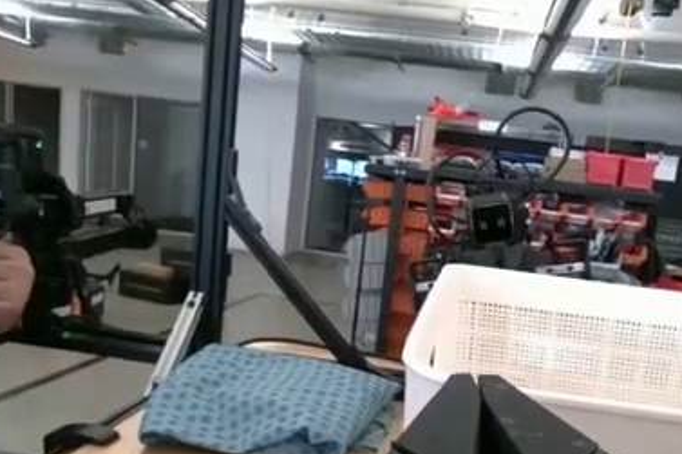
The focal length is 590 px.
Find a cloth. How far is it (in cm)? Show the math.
Location: (257, 404)
Edges: (156, 390), (389, 422)
Apparent span = √((389 - 156)² + (422 - 390)²) = 235 px
Actual span ≈ 23.5 cm
Distance from the camera = focal length · actual span / apparent span = 590 · 23.5 / 235 = 59.0 cm
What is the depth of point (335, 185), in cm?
446.9
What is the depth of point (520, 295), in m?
0.43
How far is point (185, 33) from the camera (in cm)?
419.6
